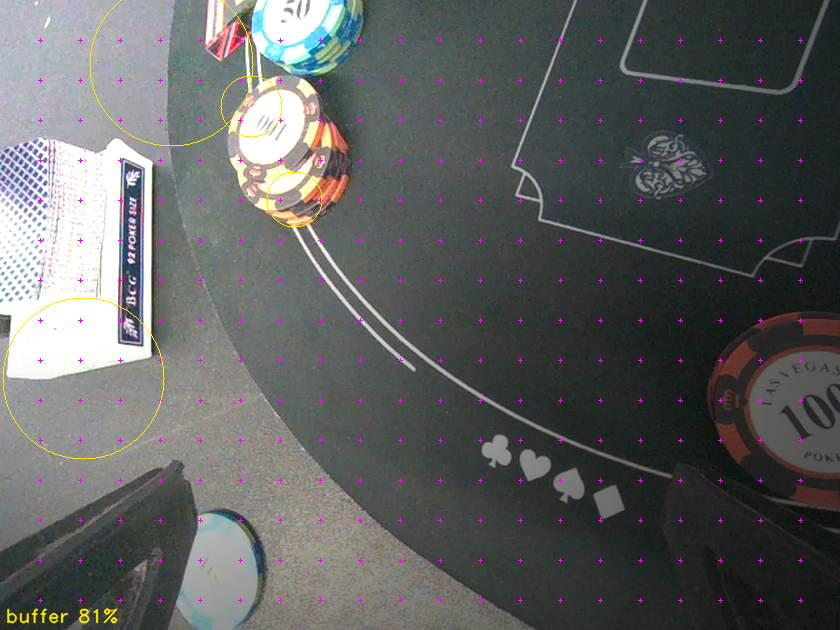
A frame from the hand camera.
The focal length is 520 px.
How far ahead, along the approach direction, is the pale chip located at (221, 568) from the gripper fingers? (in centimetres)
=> 4.9
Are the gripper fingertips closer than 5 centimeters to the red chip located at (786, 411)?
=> no
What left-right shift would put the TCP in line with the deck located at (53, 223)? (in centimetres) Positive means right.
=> -14.1
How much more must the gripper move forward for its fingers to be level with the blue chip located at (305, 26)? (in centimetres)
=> 13.6
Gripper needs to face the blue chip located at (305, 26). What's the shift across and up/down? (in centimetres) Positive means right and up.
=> [-4.4, +8.5]
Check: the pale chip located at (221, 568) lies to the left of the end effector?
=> yes
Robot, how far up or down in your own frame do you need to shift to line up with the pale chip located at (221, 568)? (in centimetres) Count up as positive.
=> -8.6
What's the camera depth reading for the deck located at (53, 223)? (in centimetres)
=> 19.2
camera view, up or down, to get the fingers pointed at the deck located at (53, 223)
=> up
